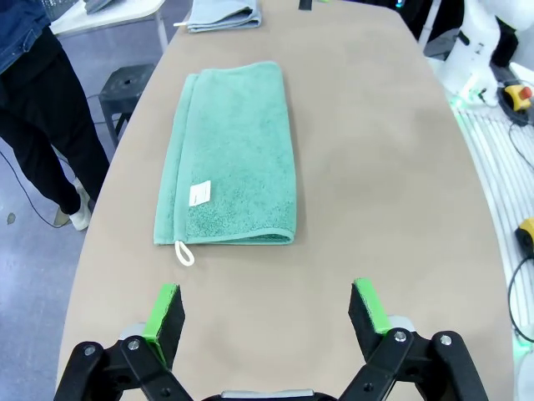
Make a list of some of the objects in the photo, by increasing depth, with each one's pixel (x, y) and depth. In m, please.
green towel: [229, 175], 0.409 m
white table: [507, 182], 0.589 m
gray folded towel: [206, 15], 0.630 m
white table: [76, 19], 0.755 m
gray plastic stool: [123, 89], 1.219 m

